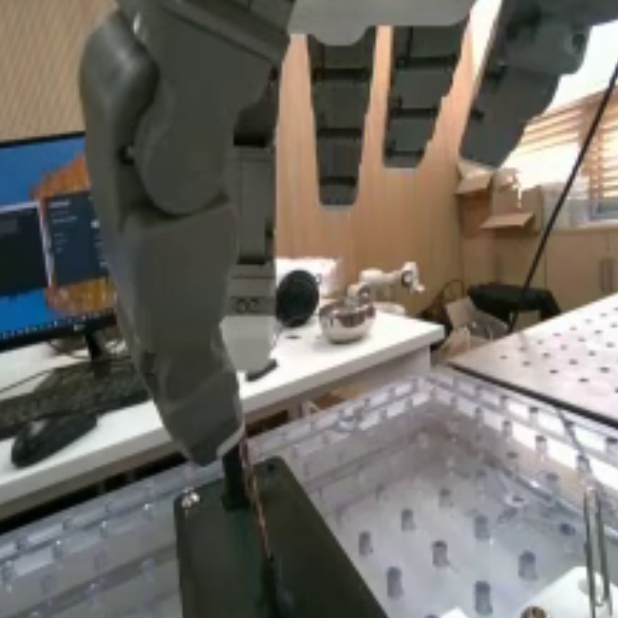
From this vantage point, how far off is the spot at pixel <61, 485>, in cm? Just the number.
51.6

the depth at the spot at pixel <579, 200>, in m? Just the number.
2.444

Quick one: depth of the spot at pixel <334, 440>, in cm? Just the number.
28.4

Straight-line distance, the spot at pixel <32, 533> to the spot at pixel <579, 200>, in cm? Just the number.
297.8

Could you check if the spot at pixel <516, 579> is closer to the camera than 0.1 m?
No

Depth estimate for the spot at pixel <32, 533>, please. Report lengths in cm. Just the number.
25.1

